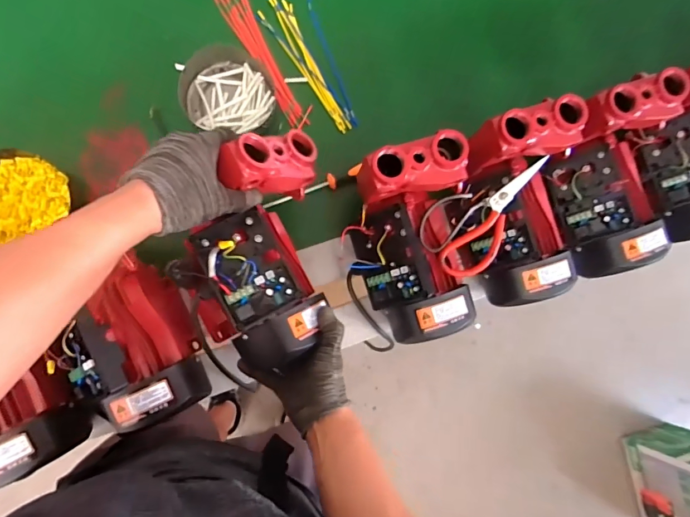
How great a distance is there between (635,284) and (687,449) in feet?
1.752

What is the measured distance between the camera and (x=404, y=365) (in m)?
1.331

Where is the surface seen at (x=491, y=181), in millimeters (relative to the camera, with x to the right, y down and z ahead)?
(193, -100, 549)

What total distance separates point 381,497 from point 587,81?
0.679m

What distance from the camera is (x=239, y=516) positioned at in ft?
1.106

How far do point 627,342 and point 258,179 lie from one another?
5.200 feet

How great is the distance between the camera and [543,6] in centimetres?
71.0

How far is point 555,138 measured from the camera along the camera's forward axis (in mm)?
499

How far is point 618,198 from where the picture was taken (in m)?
0.569

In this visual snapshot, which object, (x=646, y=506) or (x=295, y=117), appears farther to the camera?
(x=646, y=506)

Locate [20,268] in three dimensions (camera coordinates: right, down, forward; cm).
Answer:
(-22.1, 0.7, 28.2)

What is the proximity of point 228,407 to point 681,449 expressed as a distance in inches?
54.15

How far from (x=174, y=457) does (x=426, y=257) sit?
0.373 m

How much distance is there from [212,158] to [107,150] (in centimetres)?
29.0

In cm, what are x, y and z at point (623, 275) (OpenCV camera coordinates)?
(100.0, 6.2, 149.1)

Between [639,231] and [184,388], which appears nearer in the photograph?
[184,388]

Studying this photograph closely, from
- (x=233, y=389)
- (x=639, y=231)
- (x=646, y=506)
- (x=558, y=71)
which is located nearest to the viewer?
(x=639, y=231)

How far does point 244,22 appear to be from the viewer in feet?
2.154

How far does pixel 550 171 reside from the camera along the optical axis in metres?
0.608

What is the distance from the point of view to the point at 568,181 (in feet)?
2.008

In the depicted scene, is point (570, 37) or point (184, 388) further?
point (570, 37)

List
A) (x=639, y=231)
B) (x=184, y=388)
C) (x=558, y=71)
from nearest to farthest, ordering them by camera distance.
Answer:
(x=184, y=388) < (x=639, y=231) < (x=558, y=71)

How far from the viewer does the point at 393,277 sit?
0.539 m
